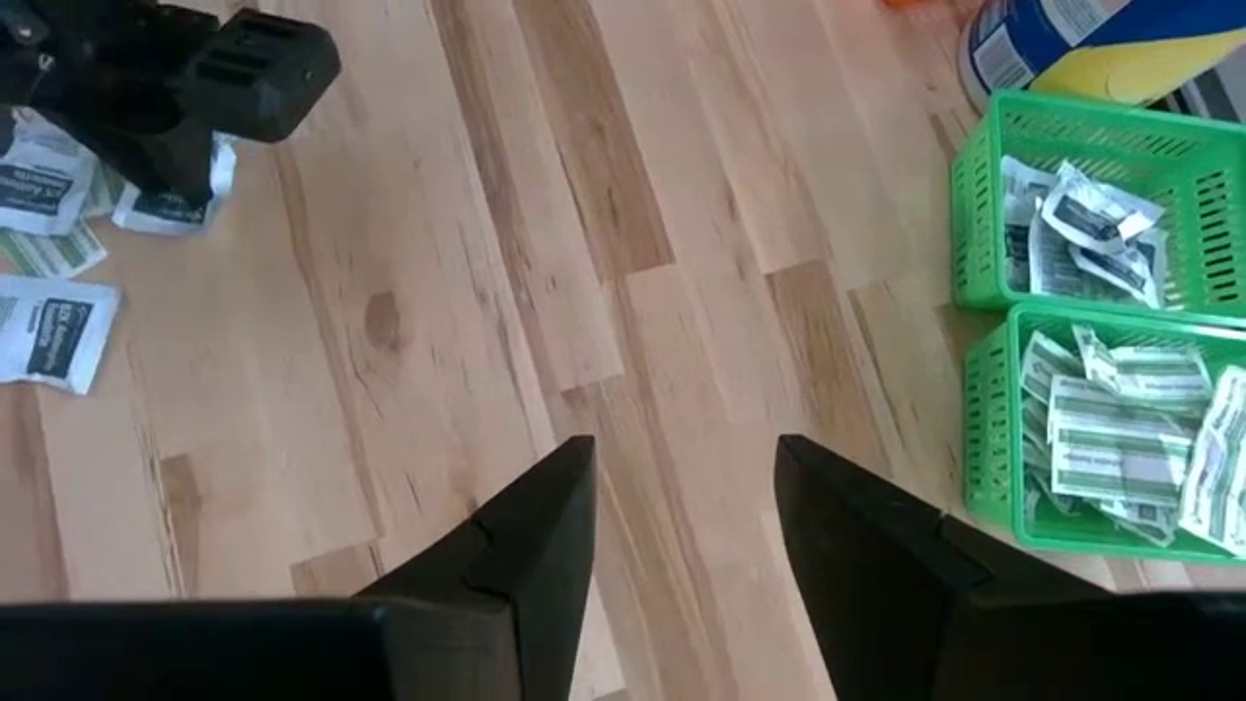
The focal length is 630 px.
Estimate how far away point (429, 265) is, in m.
0.320
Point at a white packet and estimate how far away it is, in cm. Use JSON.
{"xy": [59, 312], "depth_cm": 28.9}
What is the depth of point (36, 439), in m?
0.281
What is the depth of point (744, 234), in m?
0.348
